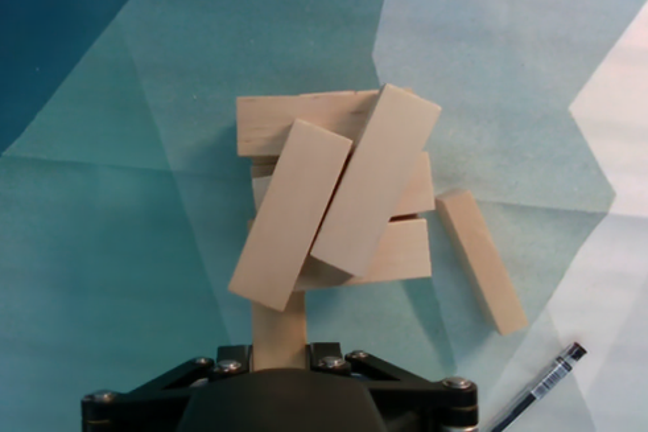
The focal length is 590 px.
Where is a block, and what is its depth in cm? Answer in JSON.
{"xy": [461, 218], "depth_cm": 30.3}
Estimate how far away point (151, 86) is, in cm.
32.2
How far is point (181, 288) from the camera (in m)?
0.331
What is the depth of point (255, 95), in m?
0.322
